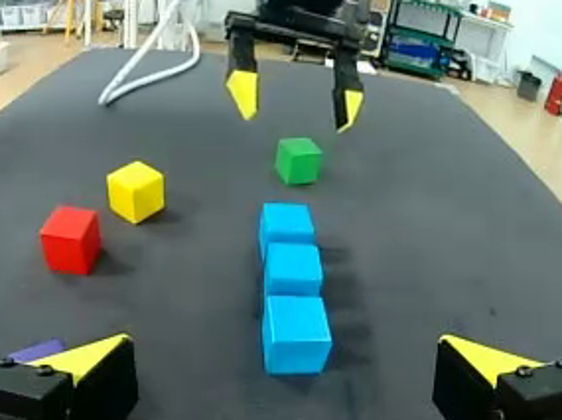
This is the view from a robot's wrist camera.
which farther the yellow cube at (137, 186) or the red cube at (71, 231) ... the yellow cube
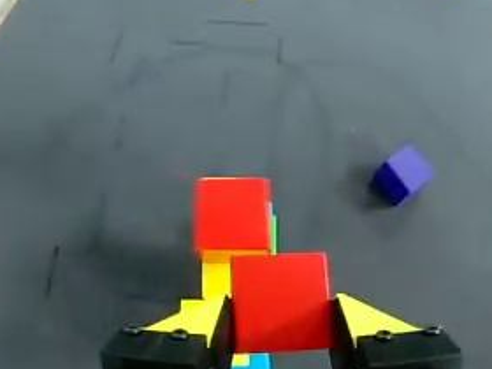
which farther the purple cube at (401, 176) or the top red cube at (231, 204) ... the purple cube
